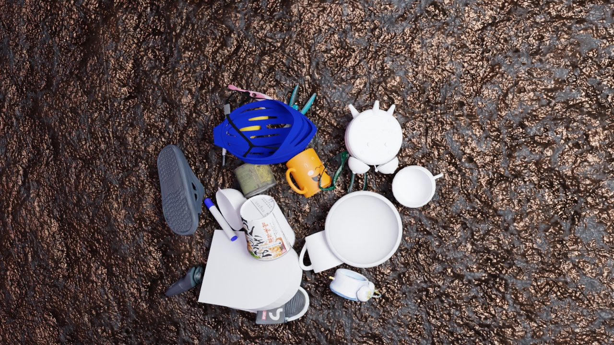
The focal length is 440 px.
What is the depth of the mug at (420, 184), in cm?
99.4
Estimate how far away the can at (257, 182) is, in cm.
111.4
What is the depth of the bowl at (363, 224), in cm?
103.5
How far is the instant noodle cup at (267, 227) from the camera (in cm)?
105.8
